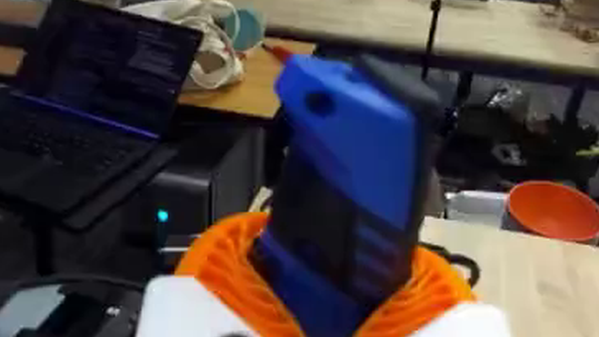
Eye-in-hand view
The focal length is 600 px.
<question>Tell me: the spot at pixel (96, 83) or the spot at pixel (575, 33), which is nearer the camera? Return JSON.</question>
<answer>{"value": "spot at pixel (96, 83)"}</answer>
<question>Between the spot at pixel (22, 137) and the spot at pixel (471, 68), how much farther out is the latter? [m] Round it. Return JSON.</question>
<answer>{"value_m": 1.1}</answer>
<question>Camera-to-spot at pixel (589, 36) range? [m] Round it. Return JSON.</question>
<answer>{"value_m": 2.2}</answer>
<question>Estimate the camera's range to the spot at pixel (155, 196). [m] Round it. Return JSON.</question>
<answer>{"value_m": 1.5}</answer>
